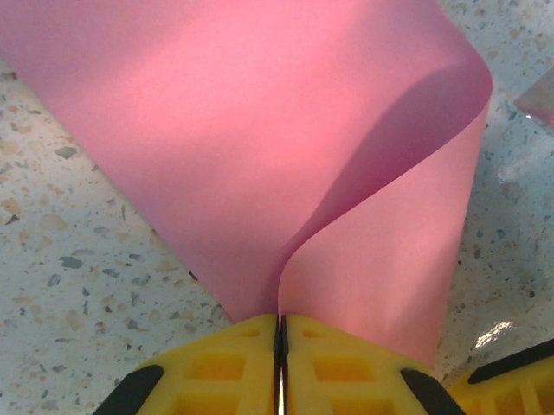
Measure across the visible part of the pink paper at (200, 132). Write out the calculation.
Real span ≈ 11.0 cm
Edges: (41, 99), (469, 189)
Span in pixels = √((469 - 41)² + (189 - 99)²) = 437 px
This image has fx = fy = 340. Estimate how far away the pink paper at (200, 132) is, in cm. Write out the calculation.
Depth = focal length × real span / span in pixels = 340 × 11.0 / 437 = 8.6 cm
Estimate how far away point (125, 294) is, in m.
0.085
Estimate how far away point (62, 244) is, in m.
0.080
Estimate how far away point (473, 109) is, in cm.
9.2
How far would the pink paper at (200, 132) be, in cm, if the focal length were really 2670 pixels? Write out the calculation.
Depth = focal length × real span / span in pixels = 2670 × 11.0 / 437 = 67.2 cm
